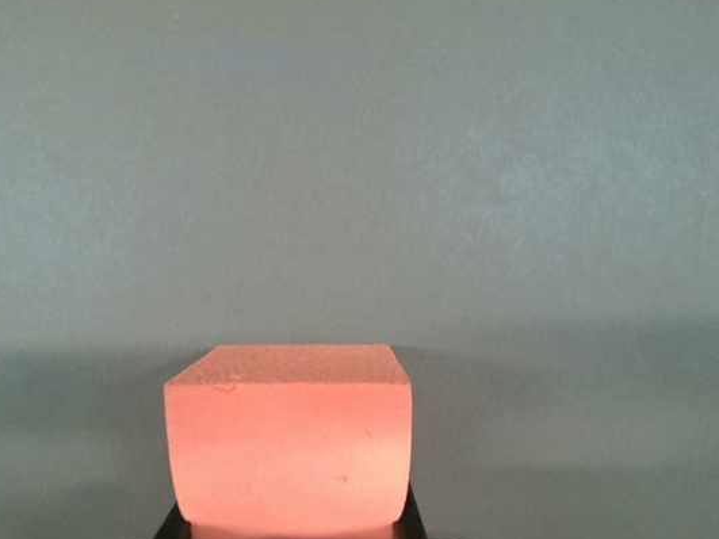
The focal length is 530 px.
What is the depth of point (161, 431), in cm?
19.9
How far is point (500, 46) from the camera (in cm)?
19.1
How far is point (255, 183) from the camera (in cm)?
19.4
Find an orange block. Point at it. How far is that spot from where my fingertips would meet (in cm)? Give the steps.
Where the fingertips would meet: at (298, 501), depth: about 16.4 cm
Orange block: at (290, 436), depth: about 12.3 cm
Forward = object depth - fingertip depth = 12.3 - 16.4 = -4.1 cm
Right of the fingertips: about 0.1 cm
Down from the fingertips: about -3.0 cm
Total distance = sqrt(forward^2 + right^2 + down^2) = sqrt((-4.1)^2 + 0.1^2 + (-3.0)^2) = 5.1 cm
